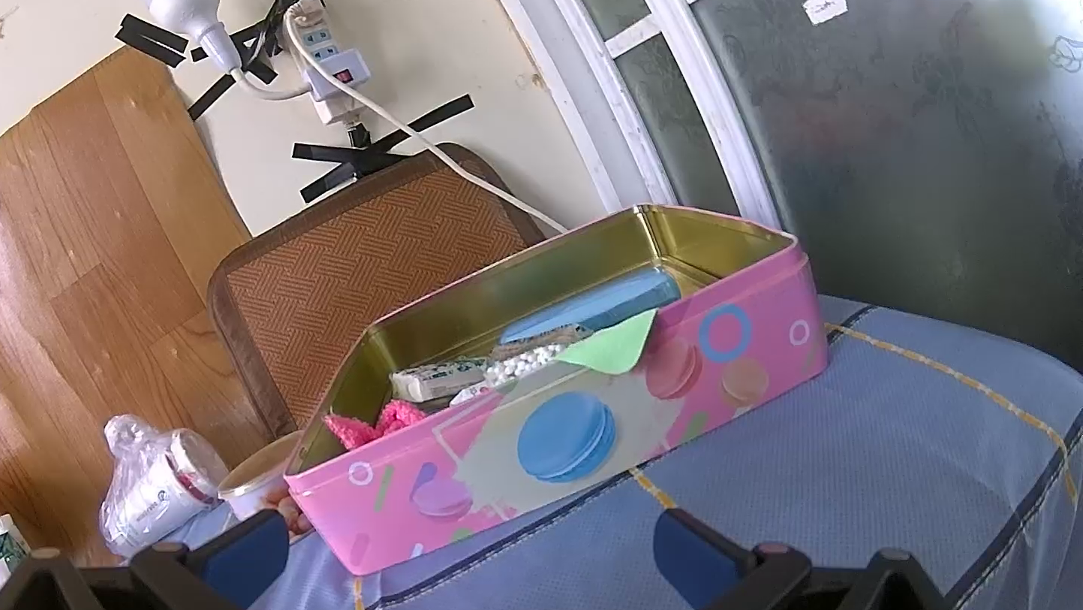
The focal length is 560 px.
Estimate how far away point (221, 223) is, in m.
0.571
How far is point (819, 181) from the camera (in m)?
0.366
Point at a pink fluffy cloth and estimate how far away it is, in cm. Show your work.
Position in the image: (351, 429)
Edges: (333, 433), (425, 413)
Span in the image = √((425 − 333)² + (433 − 413)²) = 94 px
Actual span ≈ 4.9 cm
Depth = focal length × actual span / span in the image = 560 × 4.9 / 94 = 29.2 cm
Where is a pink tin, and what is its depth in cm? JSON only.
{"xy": [743, 334], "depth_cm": 23.9}
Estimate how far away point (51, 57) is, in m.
0.464
